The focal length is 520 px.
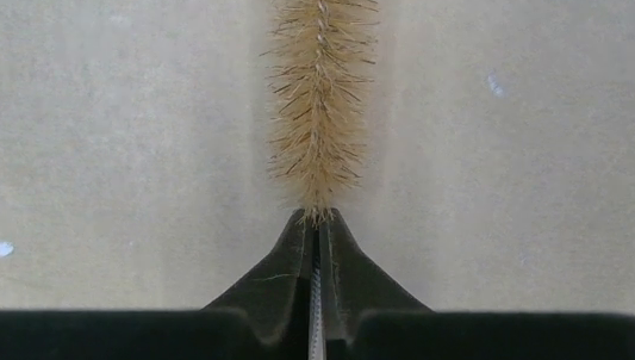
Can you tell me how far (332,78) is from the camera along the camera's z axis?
0.137 m

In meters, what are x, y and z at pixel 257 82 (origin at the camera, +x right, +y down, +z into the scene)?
(-0.016, -0.026, 0.138)

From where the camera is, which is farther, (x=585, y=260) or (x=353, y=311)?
(x=585, y=260)

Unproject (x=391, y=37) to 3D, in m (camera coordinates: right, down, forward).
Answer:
(0.019, -0.037, 0.133)

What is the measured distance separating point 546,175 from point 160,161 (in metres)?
0.110

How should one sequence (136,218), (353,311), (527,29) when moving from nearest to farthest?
(353,311), (527,29), (136,218)

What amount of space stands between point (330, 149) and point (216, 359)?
0.114 meters

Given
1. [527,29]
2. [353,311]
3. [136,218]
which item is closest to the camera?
[353,311]

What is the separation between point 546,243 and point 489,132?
41mm

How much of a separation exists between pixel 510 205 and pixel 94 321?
5.34 inches

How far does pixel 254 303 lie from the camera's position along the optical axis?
0.265 feet

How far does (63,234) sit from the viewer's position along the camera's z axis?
0.517 feet

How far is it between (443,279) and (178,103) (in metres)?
0.095

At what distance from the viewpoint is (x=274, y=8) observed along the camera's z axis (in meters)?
0.131

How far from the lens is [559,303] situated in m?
0.163

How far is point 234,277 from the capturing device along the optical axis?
0.532 feet

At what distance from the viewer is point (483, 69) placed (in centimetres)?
13.5

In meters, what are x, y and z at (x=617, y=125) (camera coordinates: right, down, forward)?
(0.082, -0.015, 0.140)

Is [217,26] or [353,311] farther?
[217,26]

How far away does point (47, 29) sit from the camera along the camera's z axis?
0.440 feet

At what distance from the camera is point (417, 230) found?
0.506 ft

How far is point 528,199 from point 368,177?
0.154 feet
